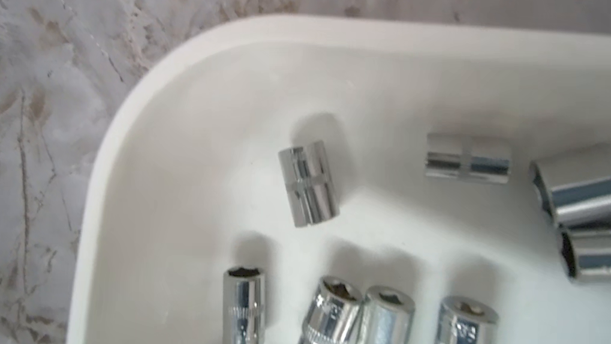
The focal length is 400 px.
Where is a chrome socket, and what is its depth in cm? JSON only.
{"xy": [333, 311], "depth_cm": 13.9}
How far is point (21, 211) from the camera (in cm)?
19.7
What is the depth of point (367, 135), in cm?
14.5
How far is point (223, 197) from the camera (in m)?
0.153
